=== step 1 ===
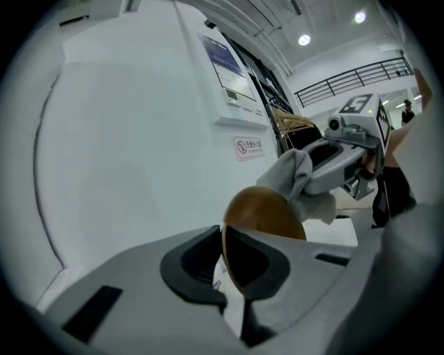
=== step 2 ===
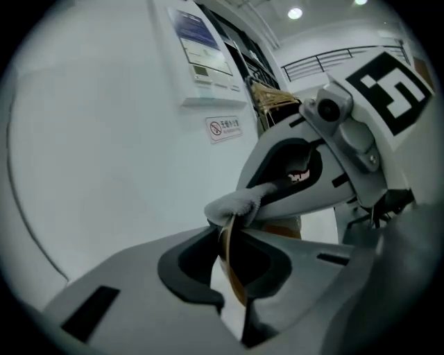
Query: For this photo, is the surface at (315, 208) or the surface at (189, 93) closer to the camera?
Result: the surface at (315, 208)
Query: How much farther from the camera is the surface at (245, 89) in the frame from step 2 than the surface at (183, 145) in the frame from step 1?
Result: 23.8 cm
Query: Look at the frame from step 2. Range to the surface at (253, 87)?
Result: 60.8 cm
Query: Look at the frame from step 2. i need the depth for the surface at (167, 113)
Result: 30.0 cm
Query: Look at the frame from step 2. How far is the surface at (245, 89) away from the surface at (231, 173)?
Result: 55.9 cm
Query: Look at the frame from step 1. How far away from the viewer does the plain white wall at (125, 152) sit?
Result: 21.2 cm
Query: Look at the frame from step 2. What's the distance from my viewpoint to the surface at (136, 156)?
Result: 24.4 cm
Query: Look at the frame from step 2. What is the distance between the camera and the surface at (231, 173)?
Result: 49.9 cm
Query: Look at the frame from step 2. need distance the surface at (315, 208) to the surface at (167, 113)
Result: 42.1 cm
